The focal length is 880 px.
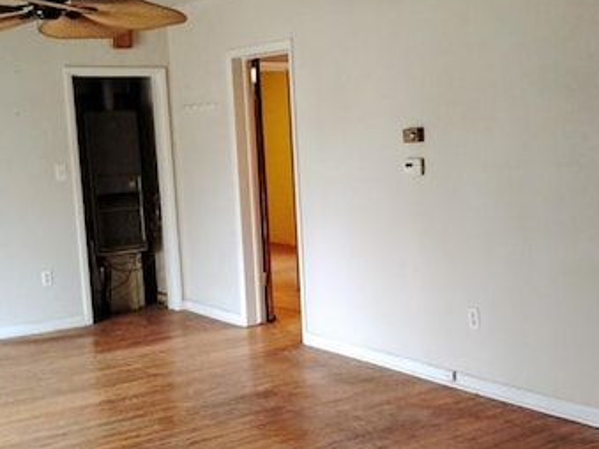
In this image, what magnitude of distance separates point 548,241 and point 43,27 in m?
2.51

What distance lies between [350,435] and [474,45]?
1.99m

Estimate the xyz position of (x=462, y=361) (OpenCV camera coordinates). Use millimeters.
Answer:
(870, 733, 4637)

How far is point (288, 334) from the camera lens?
6154 millimetres

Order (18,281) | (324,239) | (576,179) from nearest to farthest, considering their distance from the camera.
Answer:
(576,179) → (324,239) → (18,281)

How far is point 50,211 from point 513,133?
3.86 metres

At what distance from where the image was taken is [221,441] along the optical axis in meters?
4.07

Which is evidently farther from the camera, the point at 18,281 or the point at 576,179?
the point at 18,281

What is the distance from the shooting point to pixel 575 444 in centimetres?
373

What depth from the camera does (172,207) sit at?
720cm

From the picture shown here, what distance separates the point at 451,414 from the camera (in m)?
4.24

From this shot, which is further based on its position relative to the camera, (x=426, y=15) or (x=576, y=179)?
(x=426, y=15)

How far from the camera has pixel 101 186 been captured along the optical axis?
710 cm

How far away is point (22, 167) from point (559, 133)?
4.15 metres

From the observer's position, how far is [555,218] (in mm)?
4001

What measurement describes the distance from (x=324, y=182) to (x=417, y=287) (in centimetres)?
102

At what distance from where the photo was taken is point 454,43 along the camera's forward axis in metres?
4.43

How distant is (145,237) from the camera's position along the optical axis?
734 centimetres

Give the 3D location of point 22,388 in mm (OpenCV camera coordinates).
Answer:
(-1607, 952, 5181)

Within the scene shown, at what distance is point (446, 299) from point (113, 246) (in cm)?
340

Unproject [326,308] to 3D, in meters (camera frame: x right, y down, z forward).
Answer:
(0.17, 0.55, 5.69)

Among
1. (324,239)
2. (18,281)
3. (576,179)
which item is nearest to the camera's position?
(576,179)
